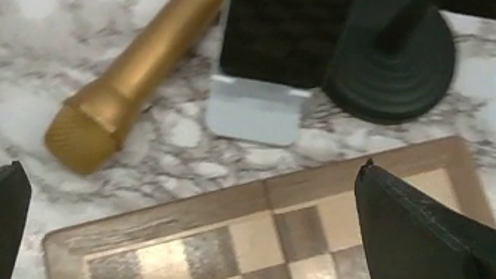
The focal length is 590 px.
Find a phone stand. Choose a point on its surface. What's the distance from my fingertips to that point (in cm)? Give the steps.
Where the fingertips would meet: pixel (190, 181), depth ≈ 14.9 cm
Phone stand: pixel (256, 111), depth ≈ 41.2 cm
Forward = object depth - fingertip depth = 41.2 - 14.9 = 26.3 cm
Right of the fingertips ≈ 3.5 cm
Down from the fingertips ≈ -1.6 cm
Distance = sqrt(forward^2 + right^2 + down^2) = sqrt(26.3^2 + 3.5^2 + (-1.6)^2) = 26.6 cm
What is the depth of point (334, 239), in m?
0.370
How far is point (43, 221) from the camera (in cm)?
38.6
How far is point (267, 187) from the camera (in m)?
0.378
